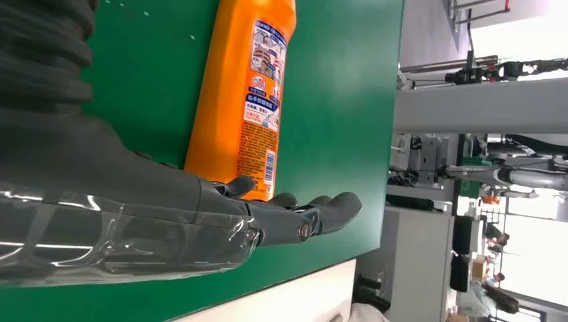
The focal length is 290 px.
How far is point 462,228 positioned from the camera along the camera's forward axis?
1.67 m

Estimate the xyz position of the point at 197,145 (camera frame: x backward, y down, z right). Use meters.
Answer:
(-0.264, -0.017, -0.078)

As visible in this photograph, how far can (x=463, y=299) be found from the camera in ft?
7.73

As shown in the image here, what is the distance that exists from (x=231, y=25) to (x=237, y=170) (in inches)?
5.33

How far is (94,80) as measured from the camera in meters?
0.21

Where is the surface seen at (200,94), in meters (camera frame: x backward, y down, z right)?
(-0.275, -0.067, -0.079)

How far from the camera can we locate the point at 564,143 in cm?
114.5

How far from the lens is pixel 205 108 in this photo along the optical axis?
0.27 m

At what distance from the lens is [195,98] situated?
0.917 ft

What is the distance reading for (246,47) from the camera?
0.27 metres

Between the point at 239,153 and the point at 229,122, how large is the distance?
0.098 feet

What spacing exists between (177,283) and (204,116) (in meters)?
0.16

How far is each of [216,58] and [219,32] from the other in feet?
0.08

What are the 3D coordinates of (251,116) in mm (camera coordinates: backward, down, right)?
(-270, -45, -29)

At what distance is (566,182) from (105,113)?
1580 mm

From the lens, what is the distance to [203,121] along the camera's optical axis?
26.4 cm

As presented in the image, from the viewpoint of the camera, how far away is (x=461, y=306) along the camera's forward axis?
93.10 inches
